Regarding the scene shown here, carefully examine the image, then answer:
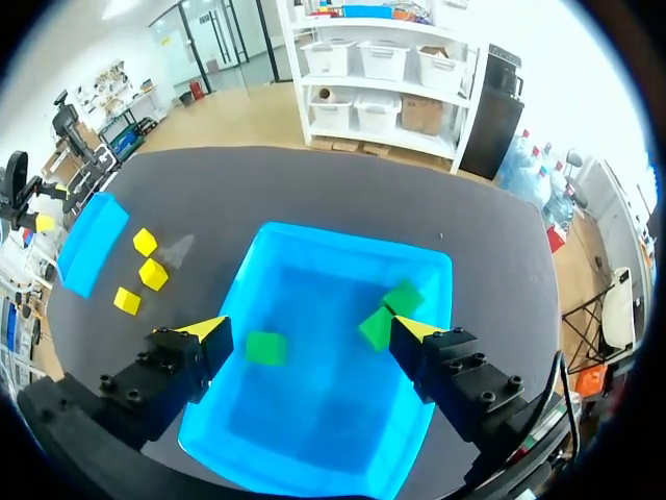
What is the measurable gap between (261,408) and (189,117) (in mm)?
3710

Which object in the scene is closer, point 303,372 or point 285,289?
point 303,372

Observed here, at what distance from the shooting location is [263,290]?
0.708ft

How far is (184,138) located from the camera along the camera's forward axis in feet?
6.952

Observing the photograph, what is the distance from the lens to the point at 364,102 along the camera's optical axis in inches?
45.69

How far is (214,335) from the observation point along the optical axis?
0.081 meters

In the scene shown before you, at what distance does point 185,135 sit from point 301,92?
6.103ft

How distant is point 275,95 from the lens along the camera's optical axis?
234.6 centimetres

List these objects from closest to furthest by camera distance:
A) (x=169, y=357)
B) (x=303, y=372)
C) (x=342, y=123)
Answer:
(x=169, y=357)
(x=303, y=372)
(x=342, y=123)

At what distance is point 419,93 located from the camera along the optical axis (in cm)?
92.6

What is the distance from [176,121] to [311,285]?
390.5 cm

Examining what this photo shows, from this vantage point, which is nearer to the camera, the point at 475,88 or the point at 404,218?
the point at 404,218

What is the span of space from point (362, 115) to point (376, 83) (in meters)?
0.250

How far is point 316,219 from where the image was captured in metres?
0.283

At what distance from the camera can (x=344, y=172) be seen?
12.73 inches

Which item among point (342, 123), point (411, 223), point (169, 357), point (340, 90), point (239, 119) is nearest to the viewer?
point (169, 357)

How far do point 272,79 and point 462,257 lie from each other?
352.7 cm

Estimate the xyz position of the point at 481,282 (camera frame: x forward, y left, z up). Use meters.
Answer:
(0.207, -0.191, -0.047)

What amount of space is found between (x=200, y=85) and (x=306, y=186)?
4.288m

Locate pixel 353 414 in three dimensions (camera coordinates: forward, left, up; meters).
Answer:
(0.157, -0.031, -0.158)

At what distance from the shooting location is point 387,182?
0.991ft

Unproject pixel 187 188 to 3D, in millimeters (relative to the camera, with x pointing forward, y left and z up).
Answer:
(368, 260, 109)

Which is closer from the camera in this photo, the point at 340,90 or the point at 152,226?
the point at 152,226
